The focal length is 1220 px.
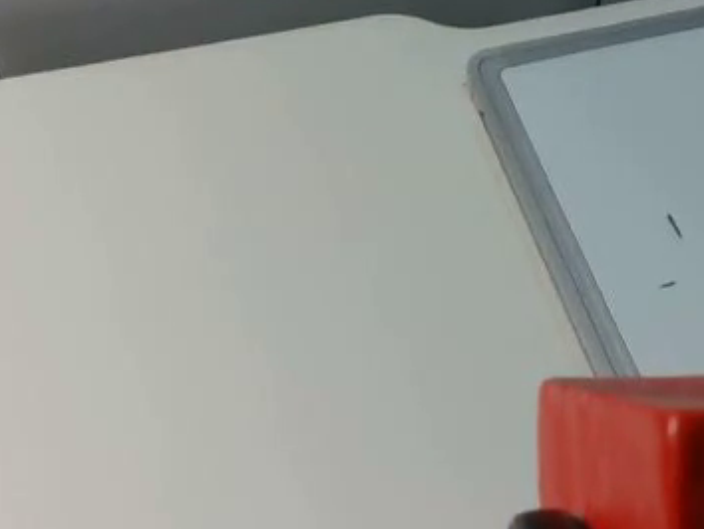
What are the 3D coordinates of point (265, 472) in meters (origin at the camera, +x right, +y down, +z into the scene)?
(-0.038, 0.092, 0.544)

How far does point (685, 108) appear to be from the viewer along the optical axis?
0.665 m

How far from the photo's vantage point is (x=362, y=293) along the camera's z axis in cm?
60.6

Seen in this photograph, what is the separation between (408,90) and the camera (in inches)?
27.58

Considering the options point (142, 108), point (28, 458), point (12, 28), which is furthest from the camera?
point (12, 28)

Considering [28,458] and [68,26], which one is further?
[68,26]

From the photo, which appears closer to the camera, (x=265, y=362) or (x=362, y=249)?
(x=265, y=362)

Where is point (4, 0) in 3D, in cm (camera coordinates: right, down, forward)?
(-21.1, -16.1, 75.7)

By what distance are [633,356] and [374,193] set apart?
16.8cm

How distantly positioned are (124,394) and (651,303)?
0.831 feet

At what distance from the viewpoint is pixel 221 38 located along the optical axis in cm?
80.2

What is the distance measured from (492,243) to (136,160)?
205 mm

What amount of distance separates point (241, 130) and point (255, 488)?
0.757ft

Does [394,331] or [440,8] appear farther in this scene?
[440,8]

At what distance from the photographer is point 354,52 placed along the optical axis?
28.59 inches

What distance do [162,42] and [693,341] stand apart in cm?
40.7

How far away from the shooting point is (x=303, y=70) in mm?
719

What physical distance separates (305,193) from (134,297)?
10.7 centimetres

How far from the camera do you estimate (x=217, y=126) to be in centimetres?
69.2

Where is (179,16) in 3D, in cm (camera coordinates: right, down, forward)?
(-11.0, -15.8, 78.5)

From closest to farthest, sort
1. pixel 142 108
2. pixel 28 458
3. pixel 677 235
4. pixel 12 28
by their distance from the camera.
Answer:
pixel 28 458 → pixel 677 235 → pixel 142 108 → pixel 12 28

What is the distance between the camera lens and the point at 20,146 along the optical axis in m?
0.692

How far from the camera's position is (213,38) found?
2.626 feet
